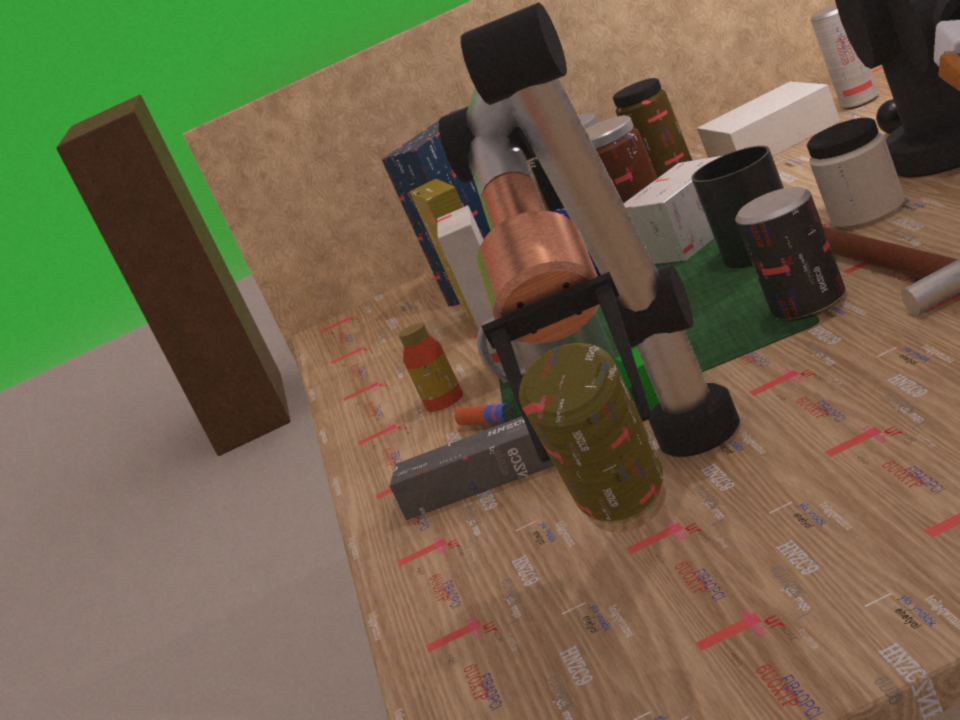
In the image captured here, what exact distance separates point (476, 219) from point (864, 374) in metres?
0.777

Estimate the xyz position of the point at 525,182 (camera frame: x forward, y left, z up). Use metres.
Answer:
(1.125, -0.033, 0.130)

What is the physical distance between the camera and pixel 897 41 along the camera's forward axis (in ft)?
5.409

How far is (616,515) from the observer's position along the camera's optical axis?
0.988 meters

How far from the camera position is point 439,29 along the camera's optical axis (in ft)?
6.981

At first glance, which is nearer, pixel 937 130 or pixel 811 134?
pixel 937 130

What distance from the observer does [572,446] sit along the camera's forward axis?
93.0 cm

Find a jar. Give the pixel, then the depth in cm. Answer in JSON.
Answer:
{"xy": [855, 173], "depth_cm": 160.2}

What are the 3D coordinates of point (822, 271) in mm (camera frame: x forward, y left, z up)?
(1443, -321, 83)

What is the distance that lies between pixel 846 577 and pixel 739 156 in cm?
76.8

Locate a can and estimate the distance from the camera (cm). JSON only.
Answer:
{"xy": [843, 61], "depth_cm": 203.7}

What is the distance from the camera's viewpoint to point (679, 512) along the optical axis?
120.8 centimetres

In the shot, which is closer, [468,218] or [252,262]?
[468,218]

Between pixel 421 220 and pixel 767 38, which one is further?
pixel 767 38

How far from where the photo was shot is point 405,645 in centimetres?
119.5

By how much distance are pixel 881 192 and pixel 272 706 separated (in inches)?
62.49

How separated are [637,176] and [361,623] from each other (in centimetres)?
128.5

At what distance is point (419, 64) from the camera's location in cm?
213.5

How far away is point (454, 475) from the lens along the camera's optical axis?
1.400m
